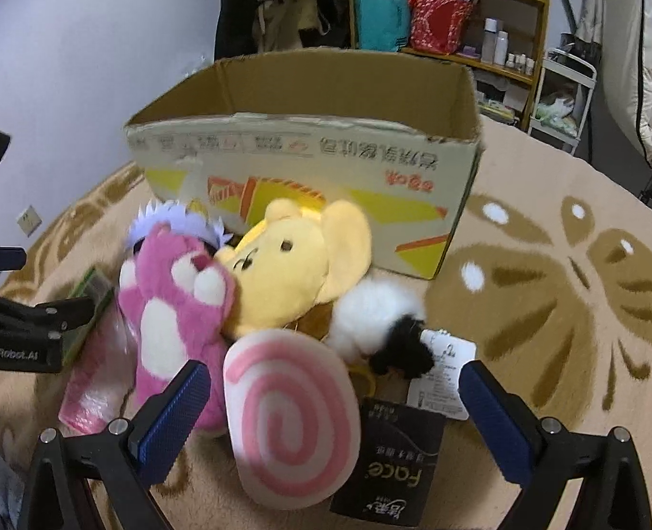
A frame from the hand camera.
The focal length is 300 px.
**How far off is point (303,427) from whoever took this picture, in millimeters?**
101

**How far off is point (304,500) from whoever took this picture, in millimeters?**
91

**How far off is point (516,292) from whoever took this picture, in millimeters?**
185

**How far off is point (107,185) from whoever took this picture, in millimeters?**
330

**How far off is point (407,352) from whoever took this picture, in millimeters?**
135

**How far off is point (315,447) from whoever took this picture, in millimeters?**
98

